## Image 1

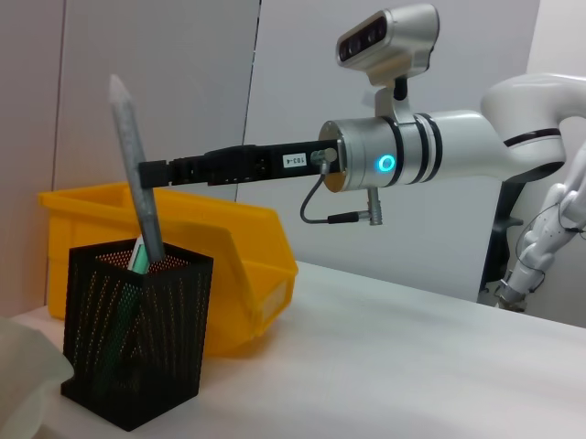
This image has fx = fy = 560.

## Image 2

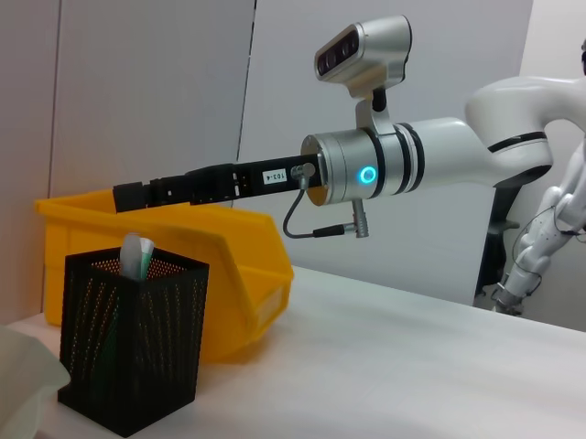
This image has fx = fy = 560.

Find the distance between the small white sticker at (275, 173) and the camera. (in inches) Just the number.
16.0
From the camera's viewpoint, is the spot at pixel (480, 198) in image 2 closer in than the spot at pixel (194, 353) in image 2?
No.
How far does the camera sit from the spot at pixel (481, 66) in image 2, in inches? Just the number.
31.3
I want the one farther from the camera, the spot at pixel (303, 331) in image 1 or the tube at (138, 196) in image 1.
spot at pixel (303, 331) in image 1
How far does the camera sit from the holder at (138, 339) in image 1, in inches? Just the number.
14.2
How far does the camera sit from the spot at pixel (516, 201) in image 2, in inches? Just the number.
97.7
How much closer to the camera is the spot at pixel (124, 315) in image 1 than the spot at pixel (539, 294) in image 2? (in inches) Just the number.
83.9
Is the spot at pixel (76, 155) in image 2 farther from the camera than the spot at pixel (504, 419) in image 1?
Yes.
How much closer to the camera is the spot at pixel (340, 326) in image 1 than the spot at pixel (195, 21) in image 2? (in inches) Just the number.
4.0
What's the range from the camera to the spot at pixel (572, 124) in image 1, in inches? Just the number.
92.7
